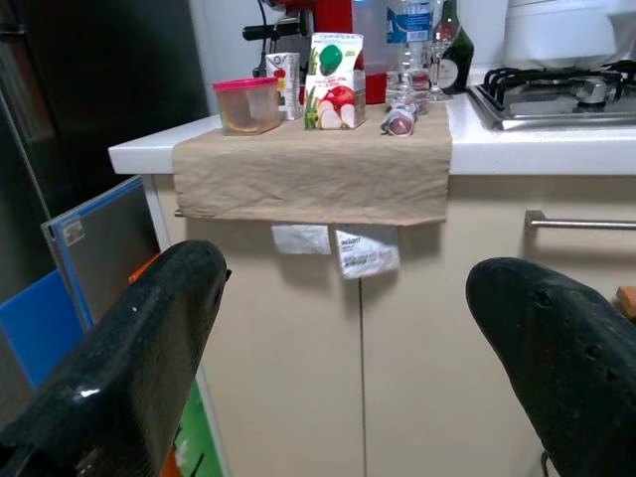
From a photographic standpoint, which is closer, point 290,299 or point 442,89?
point 290,299

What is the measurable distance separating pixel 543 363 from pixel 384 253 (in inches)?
16.15

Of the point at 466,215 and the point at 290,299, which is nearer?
the point at 466,215

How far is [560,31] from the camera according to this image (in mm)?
608

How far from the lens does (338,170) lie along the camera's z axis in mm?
438

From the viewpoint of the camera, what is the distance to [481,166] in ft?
1.375

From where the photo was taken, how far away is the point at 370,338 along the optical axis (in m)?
0.561

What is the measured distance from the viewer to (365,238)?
47.4cm

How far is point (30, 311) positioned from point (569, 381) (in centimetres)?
60.4

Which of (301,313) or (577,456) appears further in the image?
(301,313)

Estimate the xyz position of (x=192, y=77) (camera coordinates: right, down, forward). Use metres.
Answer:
(-0.286, -0.357, 0.906)

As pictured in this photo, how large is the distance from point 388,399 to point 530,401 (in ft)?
1.866

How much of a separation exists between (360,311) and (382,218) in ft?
0.530

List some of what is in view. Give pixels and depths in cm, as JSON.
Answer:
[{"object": "red-and-green juice carton", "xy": [336, 79], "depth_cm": 49.0}, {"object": "pink-lidded tub", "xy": [247, 102], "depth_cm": 49.7}, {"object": "small white carton", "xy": [285, 79], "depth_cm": 59.7}]

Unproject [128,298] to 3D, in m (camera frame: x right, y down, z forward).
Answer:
(-0.033, 0.011, 0.069)

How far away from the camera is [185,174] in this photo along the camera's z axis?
48.5 cm

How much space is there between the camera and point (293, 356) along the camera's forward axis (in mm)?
610

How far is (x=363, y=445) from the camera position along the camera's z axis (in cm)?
65.7
